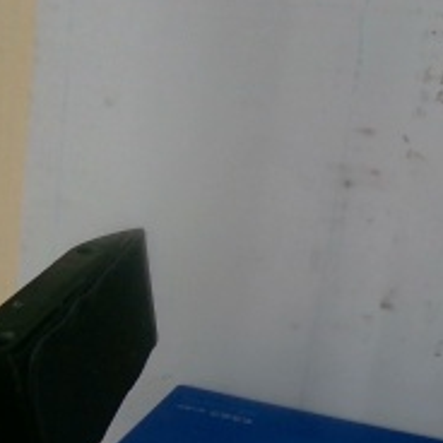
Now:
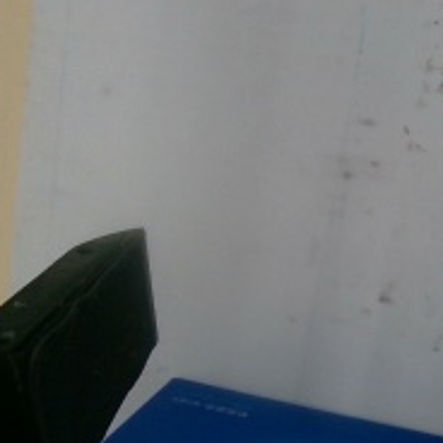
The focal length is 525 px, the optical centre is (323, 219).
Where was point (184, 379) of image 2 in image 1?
[189, 386]
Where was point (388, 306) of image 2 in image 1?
[390, 312]
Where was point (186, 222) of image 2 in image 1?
[189, 231]
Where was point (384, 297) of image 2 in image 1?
[385, 303]
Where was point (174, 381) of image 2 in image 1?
[179, 388]
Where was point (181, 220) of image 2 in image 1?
[184, 229]
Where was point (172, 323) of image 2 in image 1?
[176, 331]
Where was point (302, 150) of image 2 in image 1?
[302, 159]
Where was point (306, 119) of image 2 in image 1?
[307, 128]
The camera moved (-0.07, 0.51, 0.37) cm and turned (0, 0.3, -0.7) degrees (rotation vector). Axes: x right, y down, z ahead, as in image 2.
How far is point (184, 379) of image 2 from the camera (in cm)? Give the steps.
Same point in image 1: (189, 386)
Lens distortion: small
Without the rotation = (189, 386) rotated by (0, -0.3, 0.7) degrees = (184, 385)
Shift in y = 385 − 379 = 6 px, too small to triangulate
Depth ≈ 33.5 cm
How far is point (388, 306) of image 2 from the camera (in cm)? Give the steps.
Same point in image 1: (390, 312)
Lens distortion: small
Without the rotation = (390, 312) rotated by (0, -0.3, 0.7) degrees = (386, 313)
Shift in y = 313 − 306 = 7 px, too small to triangulate
Depth ≈ 31.0 cm
